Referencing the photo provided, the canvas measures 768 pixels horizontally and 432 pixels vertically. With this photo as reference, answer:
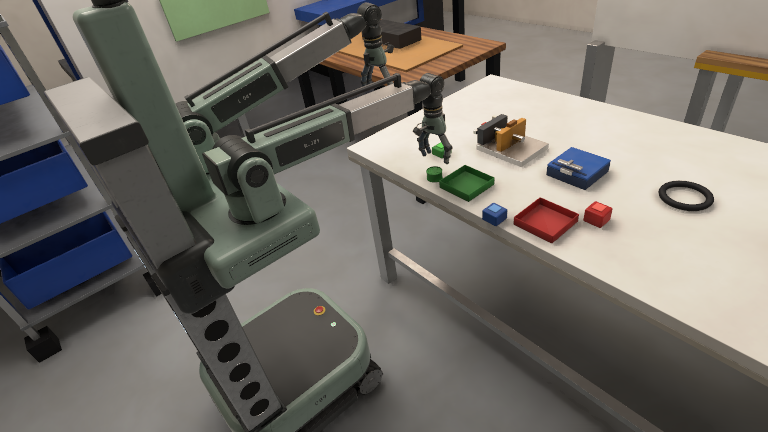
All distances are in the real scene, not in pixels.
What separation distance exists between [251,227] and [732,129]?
3.23 m

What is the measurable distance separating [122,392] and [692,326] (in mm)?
2096

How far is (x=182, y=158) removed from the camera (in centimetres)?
111.8

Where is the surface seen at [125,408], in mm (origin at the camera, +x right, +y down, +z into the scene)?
(-1072, 798, 1874)

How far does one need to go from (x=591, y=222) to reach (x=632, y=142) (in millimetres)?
509

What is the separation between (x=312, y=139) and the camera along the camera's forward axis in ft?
3.71

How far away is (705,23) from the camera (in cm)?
209.0

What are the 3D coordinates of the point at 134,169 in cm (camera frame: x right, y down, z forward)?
(-49.6, -9.2, 89.8)

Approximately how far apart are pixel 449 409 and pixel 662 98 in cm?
296.7

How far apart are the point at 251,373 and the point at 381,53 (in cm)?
106.6

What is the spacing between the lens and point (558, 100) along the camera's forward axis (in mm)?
1919

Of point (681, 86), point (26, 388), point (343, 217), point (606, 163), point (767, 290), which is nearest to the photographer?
point (767, 290)

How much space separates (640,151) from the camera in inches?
60.77

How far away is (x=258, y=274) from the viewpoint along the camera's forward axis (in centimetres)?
241.7

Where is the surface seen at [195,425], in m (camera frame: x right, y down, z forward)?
(-0.740, 0.823, 1.775)

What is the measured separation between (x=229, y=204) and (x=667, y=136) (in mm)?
1485

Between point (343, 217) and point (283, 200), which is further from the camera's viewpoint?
point (343, 217)

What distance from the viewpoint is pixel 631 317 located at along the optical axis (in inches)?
75.29

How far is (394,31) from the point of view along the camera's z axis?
2.68 metres

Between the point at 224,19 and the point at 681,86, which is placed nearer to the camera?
the point at 224,19

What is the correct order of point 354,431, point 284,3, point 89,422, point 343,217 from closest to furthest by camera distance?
point 354,431 < point 89,422 < point 343,217 < point 284,3

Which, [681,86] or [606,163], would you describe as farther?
[681,86]

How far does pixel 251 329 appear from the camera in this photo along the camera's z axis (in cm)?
178.5
